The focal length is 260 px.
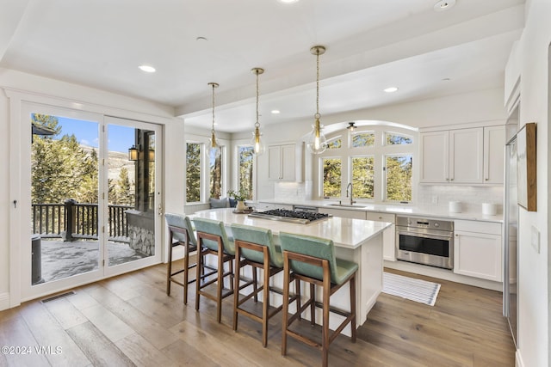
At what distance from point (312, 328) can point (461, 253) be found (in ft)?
7.85

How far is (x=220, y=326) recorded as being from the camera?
2557 millimetres

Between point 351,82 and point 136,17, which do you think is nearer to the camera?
point 136,17

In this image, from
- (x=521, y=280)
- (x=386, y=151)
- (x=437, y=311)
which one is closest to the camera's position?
(x=521, y=280)

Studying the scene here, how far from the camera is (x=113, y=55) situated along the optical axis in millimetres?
2627

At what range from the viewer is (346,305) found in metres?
2.40

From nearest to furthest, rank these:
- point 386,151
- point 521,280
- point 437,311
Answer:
point 521,280, point 437,311, point 386,151

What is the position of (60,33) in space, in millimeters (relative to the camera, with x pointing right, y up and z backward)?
(-1818, 1275, -2213)

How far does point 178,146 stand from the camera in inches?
182

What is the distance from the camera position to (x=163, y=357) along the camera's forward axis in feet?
6.93

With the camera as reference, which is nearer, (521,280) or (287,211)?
(521,280)

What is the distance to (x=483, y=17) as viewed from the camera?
1916 millimetres

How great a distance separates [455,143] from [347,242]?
2927mm

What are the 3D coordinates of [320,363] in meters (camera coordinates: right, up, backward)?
(0.35, -1.41, -2.04)

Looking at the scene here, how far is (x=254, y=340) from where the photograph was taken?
233 centimetres

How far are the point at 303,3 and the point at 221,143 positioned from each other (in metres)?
5.31

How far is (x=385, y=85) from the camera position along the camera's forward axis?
342cm

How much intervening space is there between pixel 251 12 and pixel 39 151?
123 inches

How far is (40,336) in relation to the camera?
238 centimetres

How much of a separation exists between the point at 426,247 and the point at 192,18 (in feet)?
13.1

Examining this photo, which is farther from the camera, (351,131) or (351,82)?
(351,131)

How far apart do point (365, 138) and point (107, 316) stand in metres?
4.85

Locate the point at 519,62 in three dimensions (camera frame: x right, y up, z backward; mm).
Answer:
(1854, 922, -1985)
